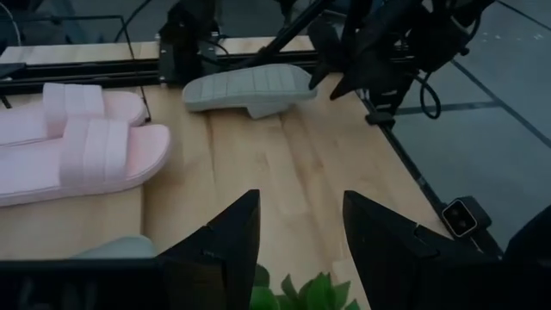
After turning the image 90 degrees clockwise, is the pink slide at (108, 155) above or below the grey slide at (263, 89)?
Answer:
above
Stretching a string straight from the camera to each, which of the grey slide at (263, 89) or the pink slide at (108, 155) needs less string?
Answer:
the pink slide
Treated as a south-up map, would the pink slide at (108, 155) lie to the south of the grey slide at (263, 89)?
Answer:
no
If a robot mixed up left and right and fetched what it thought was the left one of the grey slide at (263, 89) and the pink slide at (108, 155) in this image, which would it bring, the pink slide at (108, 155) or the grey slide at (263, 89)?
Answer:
the grey slide
